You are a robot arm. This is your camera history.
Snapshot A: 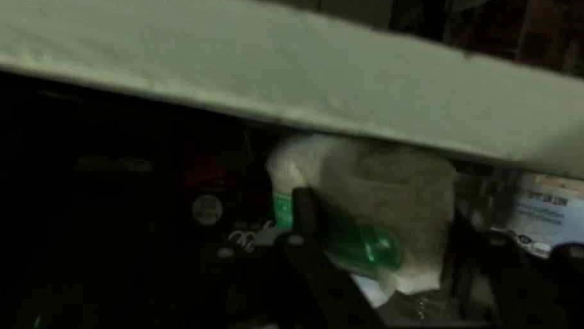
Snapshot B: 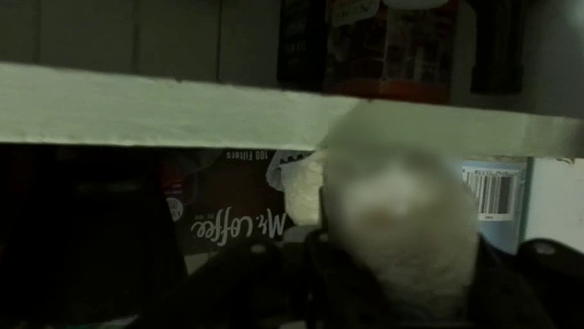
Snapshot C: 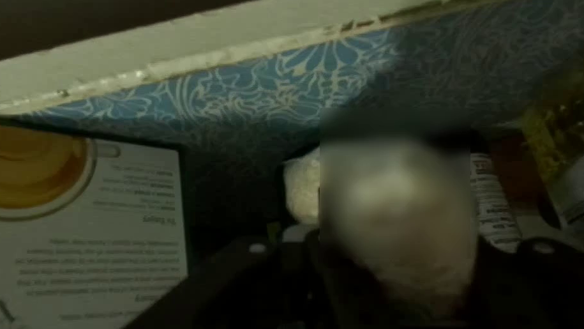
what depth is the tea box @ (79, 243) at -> 0.169m
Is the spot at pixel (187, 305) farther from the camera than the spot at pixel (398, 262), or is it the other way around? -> the spot at pixel (398, 262)
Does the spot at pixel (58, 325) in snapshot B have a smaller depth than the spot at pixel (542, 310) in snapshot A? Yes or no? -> no
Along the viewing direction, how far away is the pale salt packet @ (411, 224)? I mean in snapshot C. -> 0.120m
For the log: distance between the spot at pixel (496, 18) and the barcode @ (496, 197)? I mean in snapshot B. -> 0.116m
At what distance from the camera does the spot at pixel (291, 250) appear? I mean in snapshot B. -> 0.131m
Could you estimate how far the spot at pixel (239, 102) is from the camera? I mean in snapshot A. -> 0.093m
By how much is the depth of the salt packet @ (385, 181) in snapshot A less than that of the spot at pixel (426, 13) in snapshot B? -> 0.231m
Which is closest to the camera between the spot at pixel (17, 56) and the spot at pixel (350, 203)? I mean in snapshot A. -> the spot at pixel (17, 56)
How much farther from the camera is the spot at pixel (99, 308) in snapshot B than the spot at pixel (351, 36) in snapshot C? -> 0.049m
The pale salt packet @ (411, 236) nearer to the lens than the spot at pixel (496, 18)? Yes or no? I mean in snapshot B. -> yes
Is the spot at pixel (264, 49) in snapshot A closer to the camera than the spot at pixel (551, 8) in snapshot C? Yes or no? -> yes
